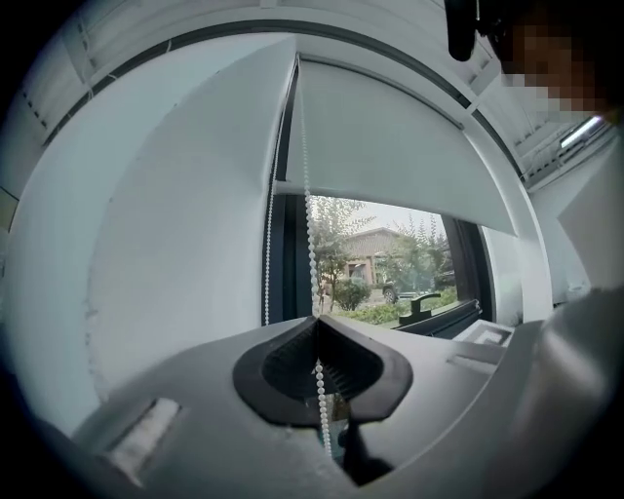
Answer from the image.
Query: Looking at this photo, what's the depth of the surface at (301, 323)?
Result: Depth: 9.5 centimeters.
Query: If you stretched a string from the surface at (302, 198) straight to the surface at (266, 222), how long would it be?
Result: Around 12.3 centimeters.
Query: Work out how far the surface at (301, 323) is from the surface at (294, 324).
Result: Close to 0.5 centimeters.
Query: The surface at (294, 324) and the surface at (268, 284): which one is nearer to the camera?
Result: The surface at (294, 324) is in front.
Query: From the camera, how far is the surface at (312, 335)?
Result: It's roughly 9.4 centimeters from the lens.
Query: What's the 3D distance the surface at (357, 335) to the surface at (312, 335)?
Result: About 3.4 centimeters.
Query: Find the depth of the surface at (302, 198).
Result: 33.3 centimeters.
